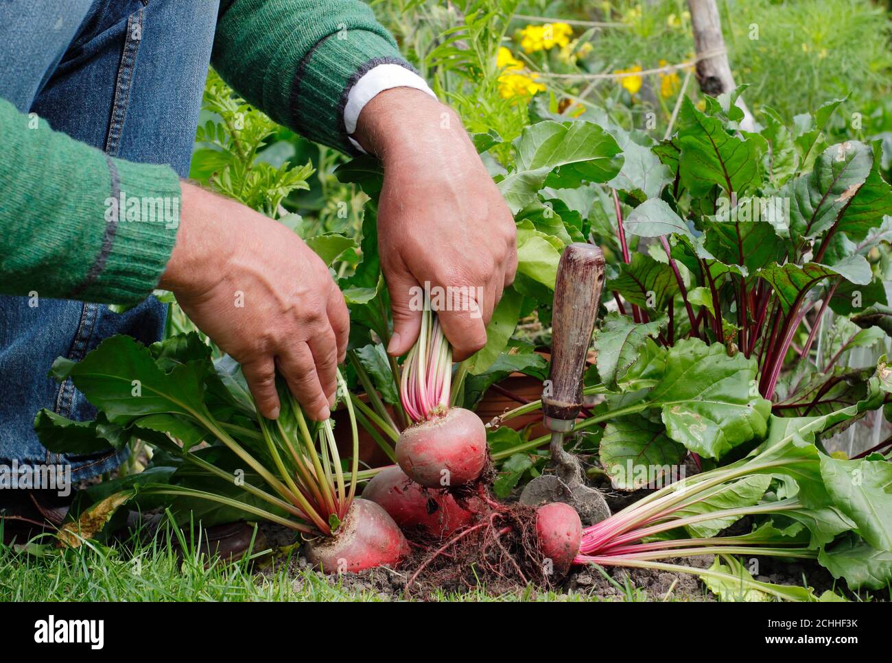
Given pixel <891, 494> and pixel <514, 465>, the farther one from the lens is pixel <514, 465>.
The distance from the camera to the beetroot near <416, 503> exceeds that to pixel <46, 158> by 188 mm.
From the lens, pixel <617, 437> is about 931 mm away.
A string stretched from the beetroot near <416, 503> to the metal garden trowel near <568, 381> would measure 155 mm.
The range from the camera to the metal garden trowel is 876 mm.
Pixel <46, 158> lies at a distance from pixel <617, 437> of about 452 mm.
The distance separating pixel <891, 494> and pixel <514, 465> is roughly 283 mm.
